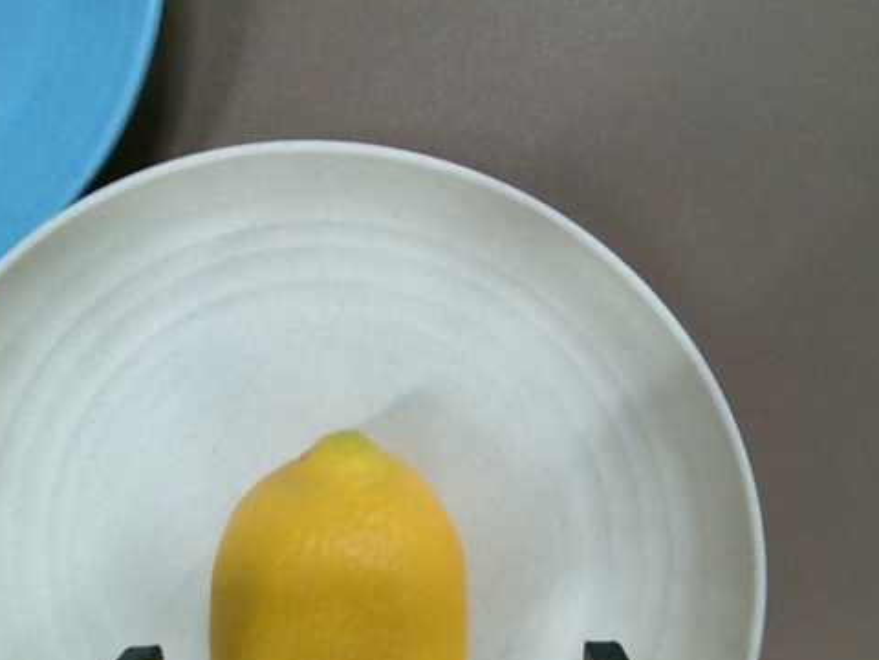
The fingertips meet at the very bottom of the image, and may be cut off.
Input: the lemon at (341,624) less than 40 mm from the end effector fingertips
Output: yes
